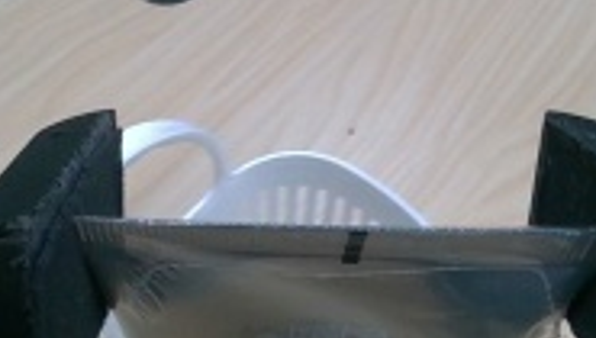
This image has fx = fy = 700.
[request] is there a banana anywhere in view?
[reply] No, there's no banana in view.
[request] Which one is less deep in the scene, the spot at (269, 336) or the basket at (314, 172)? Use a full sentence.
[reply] Comparing how far the spot at (269, 336) and the basket at (314, 172) are from the camera, the nearer is the spot at (269, 336).
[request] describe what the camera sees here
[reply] Two black gripper jaws are on either side of a silver foil packet, with a white slotted plastic basket behind it on a light wood-grain surface.
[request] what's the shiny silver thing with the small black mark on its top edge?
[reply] It looks like a foil packet.
